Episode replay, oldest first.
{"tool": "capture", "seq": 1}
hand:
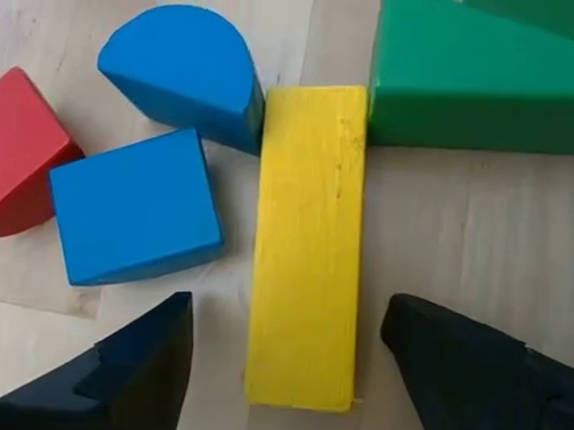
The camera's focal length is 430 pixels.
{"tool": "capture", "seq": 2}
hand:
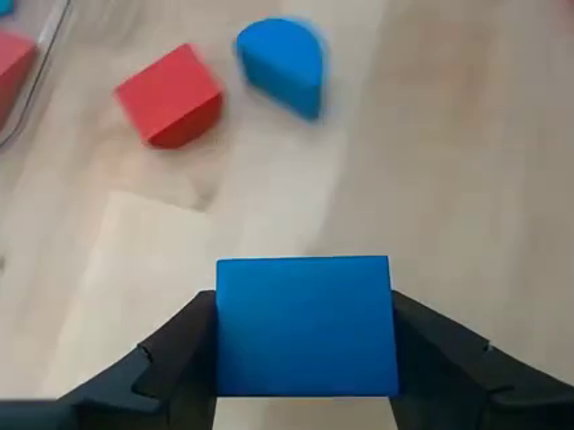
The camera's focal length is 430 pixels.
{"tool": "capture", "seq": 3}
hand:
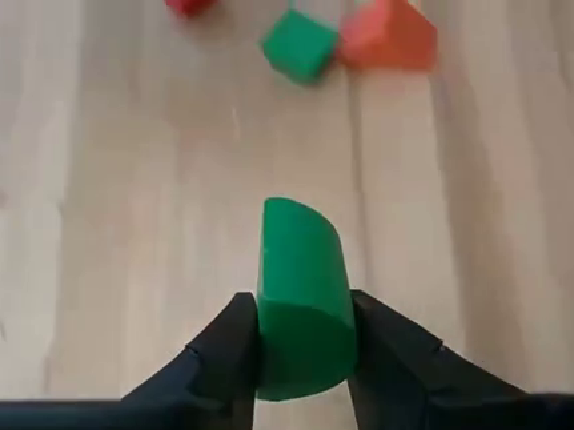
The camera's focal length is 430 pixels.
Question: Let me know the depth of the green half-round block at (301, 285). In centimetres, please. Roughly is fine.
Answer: 9cm

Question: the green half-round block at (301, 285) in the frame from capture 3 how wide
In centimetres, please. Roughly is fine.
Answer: 2cm

